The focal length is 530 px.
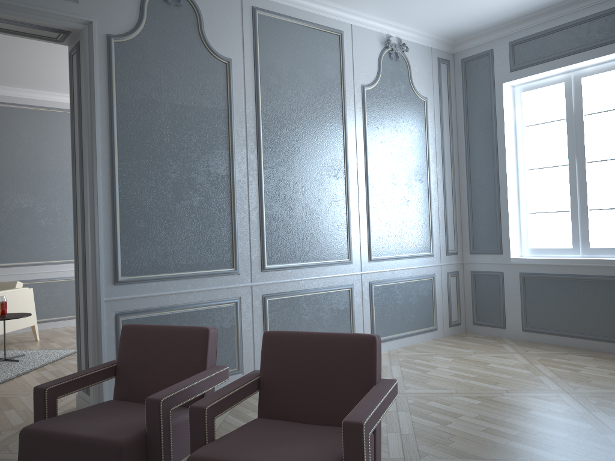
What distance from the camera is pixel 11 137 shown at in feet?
19.7

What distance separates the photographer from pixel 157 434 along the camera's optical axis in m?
1.76

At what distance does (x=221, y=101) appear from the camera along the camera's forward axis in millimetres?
3513

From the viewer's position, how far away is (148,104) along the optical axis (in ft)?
10.5

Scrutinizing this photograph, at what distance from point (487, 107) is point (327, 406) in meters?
3.75

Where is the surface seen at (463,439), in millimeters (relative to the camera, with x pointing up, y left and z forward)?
(-1023, -734, 2500)

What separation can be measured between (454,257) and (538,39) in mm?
2015

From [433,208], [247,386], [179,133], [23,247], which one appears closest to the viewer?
[247,386]

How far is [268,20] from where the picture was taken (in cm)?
377

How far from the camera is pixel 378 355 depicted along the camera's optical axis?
6.17 feet

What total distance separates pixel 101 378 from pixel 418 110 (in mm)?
3545

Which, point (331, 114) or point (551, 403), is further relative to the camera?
point (331, 114)

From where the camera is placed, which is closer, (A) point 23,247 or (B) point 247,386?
(B) point 247,386

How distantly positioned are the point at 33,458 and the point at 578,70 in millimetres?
4540

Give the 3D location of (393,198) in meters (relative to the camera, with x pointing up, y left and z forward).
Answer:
(0.19, -0.72, 4.50)

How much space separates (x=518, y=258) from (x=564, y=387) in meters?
1.57

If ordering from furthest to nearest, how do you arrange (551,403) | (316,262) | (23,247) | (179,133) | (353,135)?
(23,247)
(353,135)
(316,262)
(179,133)
(551,403)

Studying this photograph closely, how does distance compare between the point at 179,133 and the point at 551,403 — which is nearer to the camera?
the point at 551,403

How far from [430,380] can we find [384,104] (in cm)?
226

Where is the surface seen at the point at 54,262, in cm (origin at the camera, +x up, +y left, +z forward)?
(-48, 294, 620)

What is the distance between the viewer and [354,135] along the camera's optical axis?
425 centimetres

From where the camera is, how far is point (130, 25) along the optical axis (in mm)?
3153

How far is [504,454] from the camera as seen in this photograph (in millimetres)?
2313
